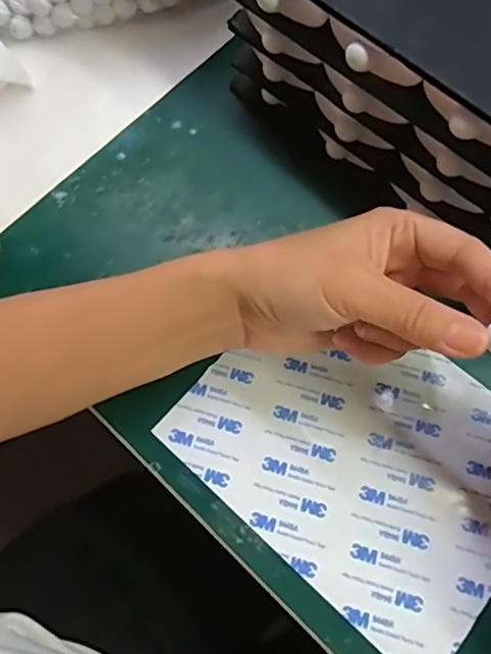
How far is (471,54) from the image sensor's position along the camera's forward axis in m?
0.25

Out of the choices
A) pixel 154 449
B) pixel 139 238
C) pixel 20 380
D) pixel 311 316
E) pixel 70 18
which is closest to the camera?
pixel 311 316

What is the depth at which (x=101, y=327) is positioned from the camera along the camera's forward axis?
270 millimetres

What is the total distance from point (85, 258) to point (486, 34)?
24.8 centimetres

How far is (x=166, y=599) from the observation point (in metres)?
0.49

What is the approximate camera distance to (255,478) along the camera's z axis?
302 mm

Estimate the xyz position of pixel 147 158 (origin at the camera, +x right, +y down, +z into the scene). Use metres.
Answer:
(-0.065, -0.113, 0.368)

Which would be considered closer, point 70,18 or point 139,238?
point 139,238

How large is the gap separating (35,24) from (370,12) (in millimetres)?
261

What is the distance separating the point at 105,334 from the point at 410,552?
0.598 feet

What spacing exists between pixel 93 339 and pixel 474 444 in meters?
0.20

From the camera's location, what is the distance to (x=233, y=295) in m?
0.26

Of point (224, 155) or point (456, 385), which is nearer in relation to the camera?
point (456, 385)

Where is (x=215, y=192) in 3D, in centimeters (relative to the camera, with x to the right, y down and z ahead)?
(-2.0, -8.8, 35.9)

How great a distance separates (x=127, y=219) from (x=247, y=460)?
0.16m

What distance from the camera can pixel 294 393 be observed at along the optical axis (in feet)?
1.04

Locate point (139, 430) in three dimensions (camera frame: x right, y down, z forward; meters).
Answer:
(-0.057, 0.053, 0.310)

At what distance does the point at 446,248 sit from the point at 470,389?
104 millimetres

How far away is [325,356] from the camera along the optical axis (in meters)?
0.32

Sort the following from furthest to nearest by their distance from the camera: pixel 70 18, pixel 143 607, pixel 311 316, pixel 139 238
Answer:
pixel 143 607
pixel 70 18
pixel 139 238
pixel 311 316

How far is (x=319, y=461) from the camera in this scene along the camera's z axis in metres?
0.30

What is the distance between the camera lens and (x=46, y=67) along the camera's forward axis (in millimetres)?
395

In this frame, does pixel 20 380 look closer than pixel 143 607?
Yes
